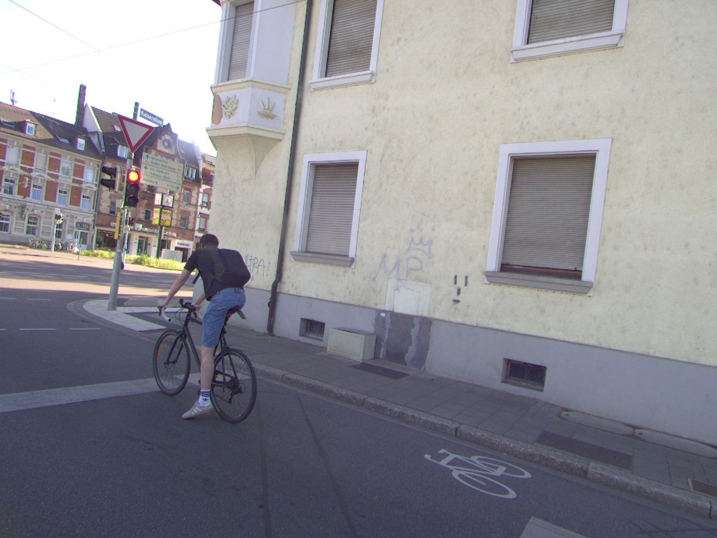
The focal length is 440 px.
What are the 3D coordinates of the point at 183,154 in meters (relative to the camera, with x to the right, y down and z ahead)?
(-26.21, -16.65, 68.64)

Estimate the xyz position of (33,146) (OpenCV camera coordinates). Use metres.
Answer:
(-35.53, -12.92, 50.74)

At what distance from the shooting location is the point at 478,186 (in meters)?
6.94

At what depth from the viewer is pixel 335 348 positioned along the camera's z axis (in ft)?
25.1

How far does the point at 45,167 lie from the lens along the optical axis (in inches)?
2041

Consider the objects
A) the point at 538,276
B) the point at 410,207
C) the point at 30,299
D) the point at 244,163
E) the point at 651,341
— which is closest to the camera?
the point at 651,341

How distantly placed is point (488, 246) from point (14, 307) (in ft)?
30.9

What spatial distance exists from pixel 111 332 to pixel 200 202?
64.0 m

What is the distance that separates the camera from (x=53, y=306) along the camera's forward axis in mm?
10104

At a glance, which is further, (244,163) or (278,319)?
(244,163)

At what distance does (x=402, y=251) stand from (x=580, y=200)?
9.42 ft

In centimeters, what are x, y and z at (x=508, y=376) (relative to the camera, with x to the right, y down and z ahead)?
(227, 156, 653)

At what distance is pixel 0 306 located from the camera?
919cm

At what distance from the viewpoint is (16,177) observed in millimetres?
49675

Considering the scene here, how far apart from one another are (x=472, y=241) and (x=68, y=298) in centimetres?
1072

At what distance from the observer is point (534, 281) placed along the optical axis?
6238mm

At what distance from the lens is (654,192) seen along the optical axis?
561 centimetres

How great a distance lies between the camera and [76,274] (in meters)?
19.4

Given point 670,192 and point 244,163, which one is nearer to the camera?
point 670,192

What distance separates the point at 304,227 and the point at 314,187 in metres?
0.81

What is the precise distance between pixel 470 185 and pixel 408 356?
2.86 m

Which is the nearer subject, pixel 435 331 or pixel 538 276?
pixel 538 276

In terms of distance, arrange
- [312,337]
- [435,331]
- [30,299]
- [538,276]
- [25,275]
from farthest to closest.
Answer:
[25,275] → [30,299] → [312,337] → [435,331] → [538,276]
